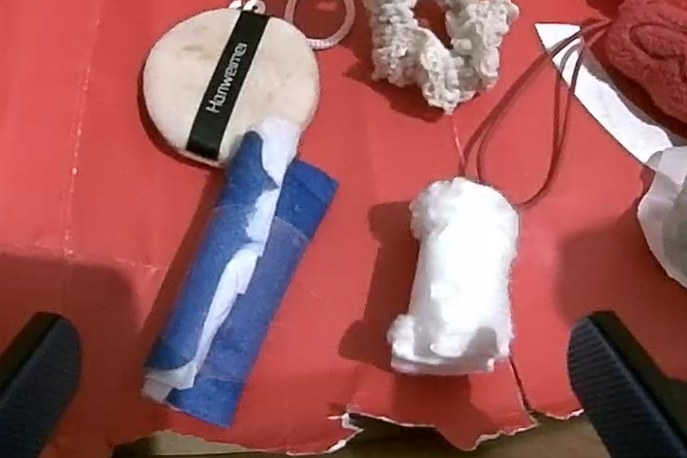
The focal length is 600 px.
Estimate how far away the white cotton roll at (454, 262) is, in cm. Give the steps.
Physical size ≈ 4.8 cm
Edge pixels: (448, 375), (460, 178)
Size in pixels = √((460 - 448)² + (375 - 178)²) = 197 px
Distance from the camera = focal length · physical size / size in pixels = 600 · 4.8 / 197 = 14.6 cm
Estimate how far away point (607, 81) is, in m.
0.194
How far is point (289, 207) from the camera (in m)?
0.152
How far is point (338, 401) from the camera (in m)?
0.139
